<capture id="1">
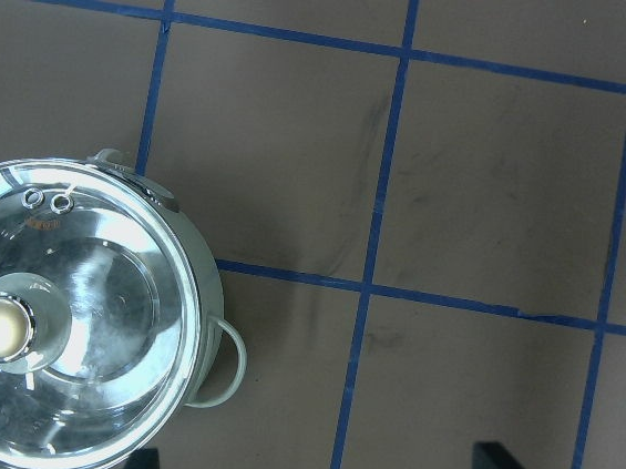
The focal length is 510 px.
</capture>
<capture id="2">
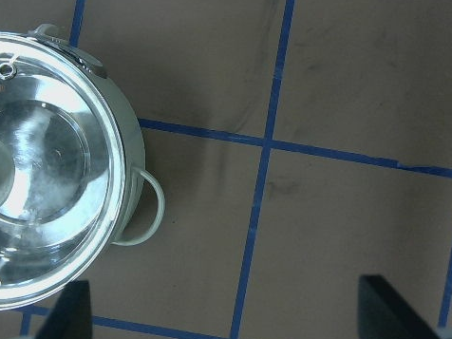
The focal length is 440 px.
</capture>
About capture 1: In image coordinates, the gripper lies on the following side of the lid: right.
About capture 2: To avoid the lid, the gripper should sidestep right.
